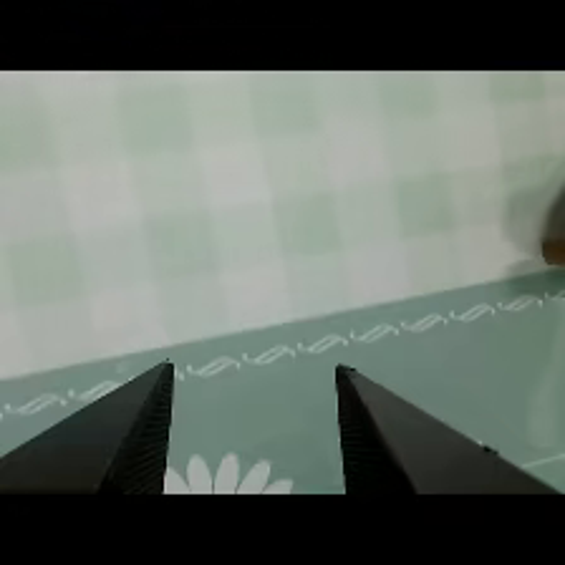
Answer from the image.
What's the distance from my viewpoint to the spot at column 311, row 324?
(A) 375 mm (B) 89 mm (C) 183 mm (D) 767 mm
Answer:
A
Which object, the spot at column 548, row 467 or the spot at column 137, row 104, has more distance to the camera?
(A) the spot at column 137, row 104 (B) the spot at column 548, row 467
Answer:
B
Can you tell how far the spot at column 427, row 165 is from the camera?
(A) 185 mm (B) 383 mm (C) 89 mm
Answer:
B
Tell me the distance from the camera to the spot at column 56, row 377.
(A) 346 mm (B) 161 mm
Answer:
A
